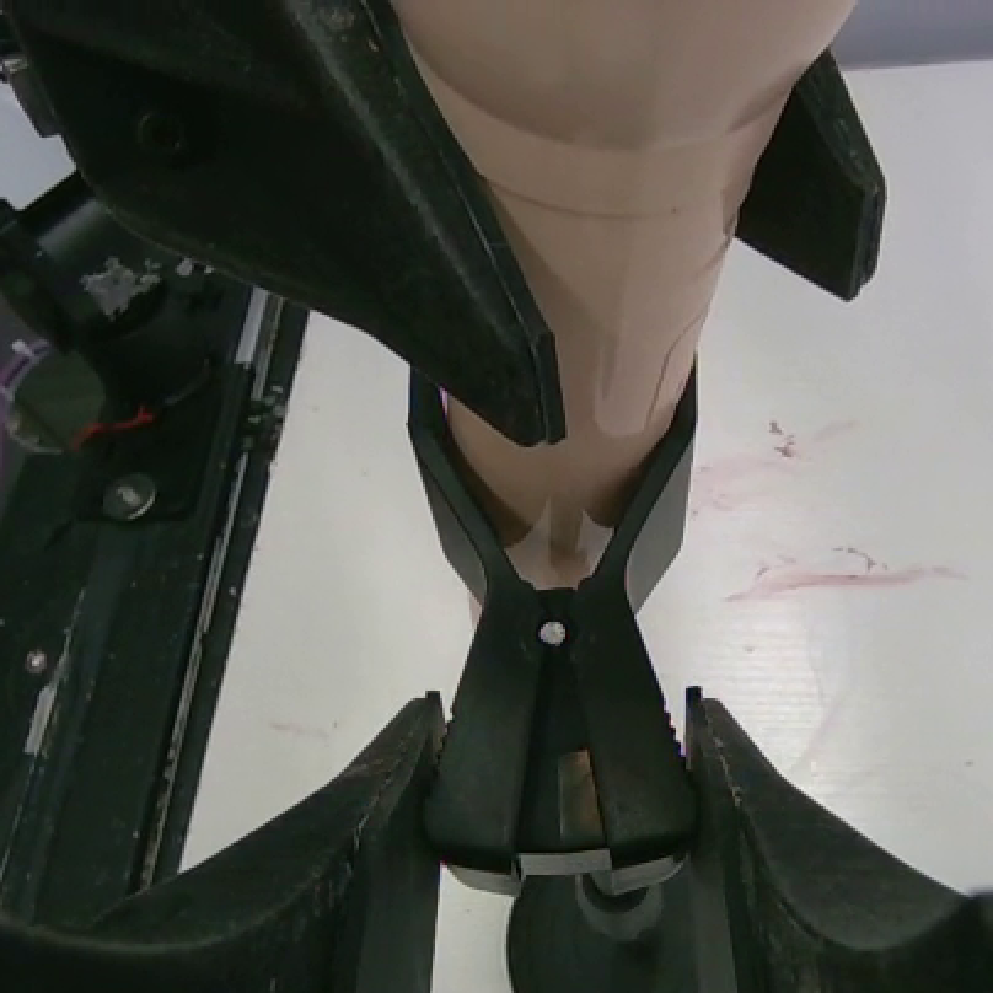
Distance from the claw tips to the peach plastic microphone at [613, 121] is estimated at 9 cm.
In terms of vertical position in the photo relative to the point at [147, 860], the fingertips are further up.
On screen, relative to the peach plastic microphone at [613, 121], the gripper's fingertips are lower.
